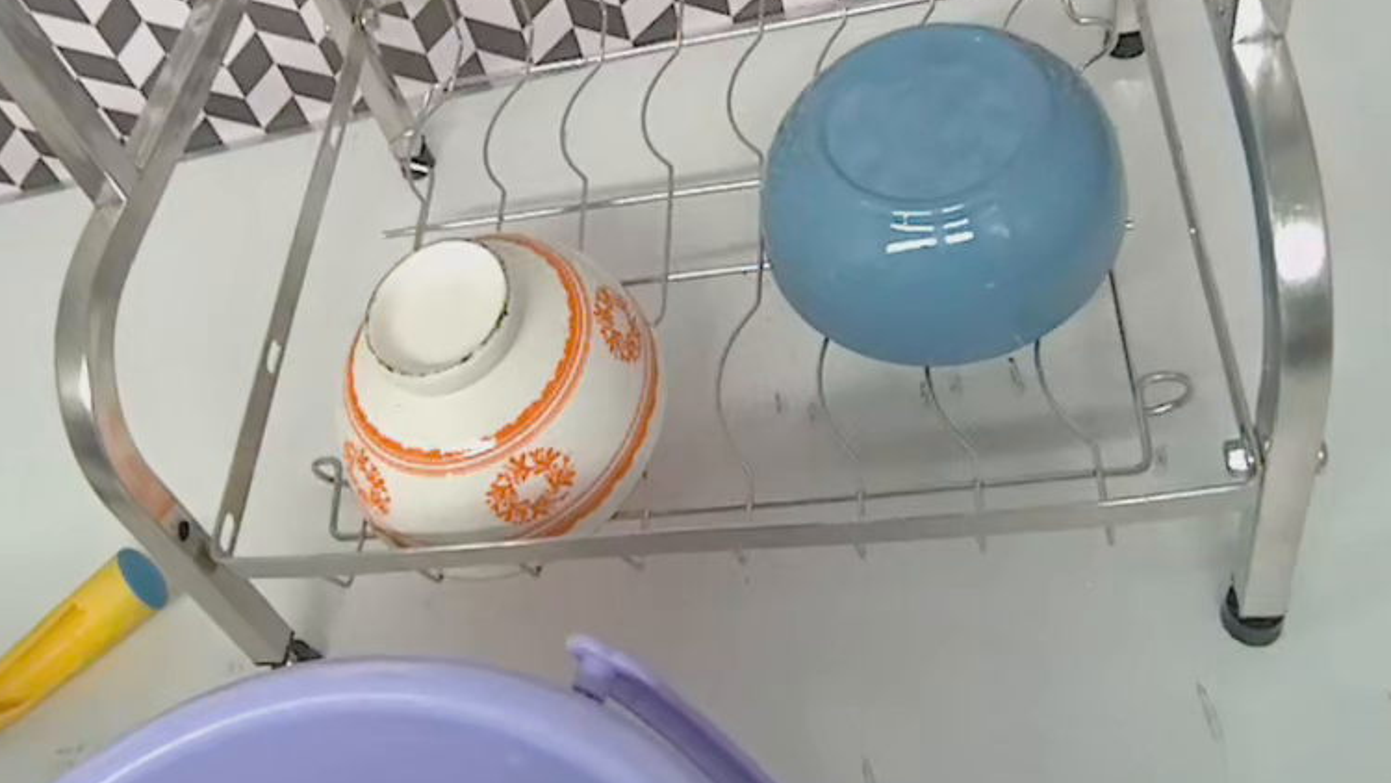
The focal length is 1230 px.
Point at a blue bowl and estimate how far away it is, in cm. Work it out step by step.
Location: (946, 167)
Edges: (763, 194), (1124, 194)
Size in pixels = 1124 - 763 = 361 px
Real size ~ 10.4 cm
Depth = focal length * real size / size in pixels = 1230 * 10.4 / 361 = 35.4 cm
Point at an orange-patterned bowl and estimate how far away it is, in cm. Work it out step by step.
Location: (501, 368)
Edges: (345, 388), (661, 388)
Size in pixels = 661 - 345 = 316 px
Real size ~ 9.7 cm
Depth = focal length * real size / size in pixels = 1230 * 9.7 / 316 = 37.8 cm
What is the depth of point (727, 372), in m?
0.458
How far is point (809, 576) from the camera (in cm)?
40.3
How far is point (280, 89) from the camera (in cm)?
62.1
